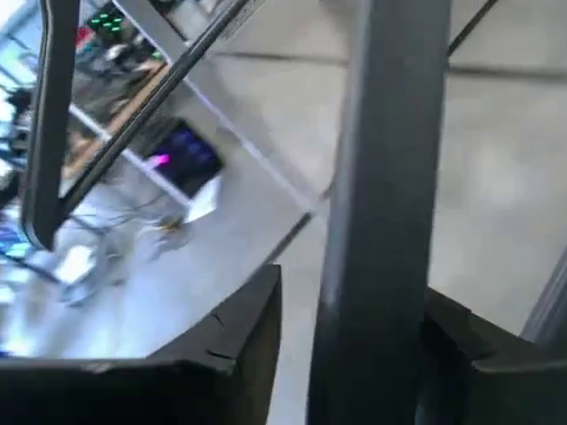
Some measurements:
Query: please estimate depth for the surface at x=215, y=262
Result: around 2.41 m
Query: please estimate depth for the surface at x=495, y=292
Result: around 1.30 m
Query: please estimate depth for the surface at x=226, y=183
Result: around 2.93 m
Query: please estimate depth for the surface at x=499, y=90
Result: around 1.82 m
